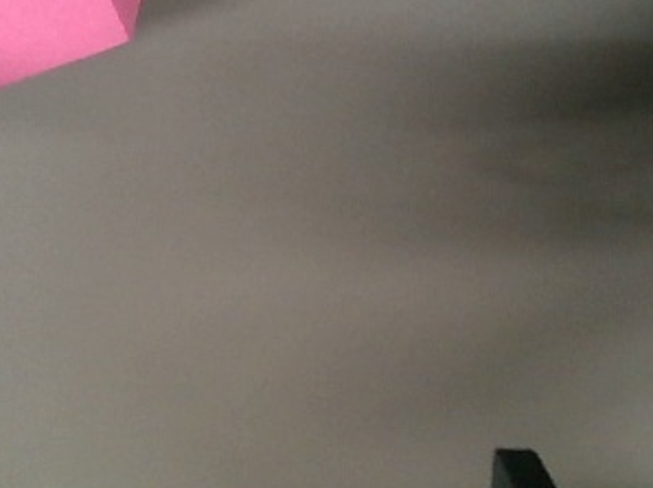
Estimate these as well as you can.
does point <428, 239> sit closer to the lens than point <290, 436> does
True or false? True
